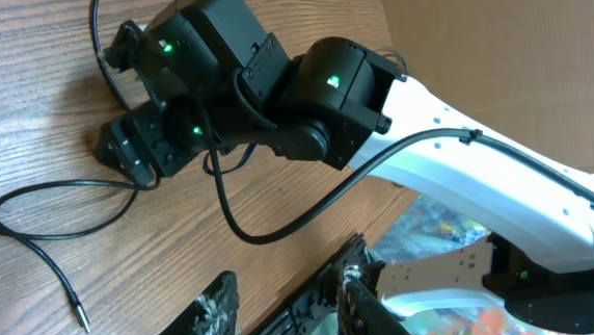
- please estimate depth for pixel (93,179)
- Pixel (93,179) sits about 36.7 cm away.
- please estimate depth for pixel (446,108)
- Pixel (446,108) sits about 24.4 cm away.
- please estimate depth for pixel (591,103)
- Pixel (591,103) sits about 71.8 cm away.
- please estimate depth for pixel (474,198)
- Pixel (474,198) sits about 24.2 cm away.
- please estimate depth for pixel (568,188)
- Pixel (568,188) sits about 24.2 cm away.
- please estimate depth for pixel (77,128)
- Pixel (77,128) sits about 35.9 cm away.
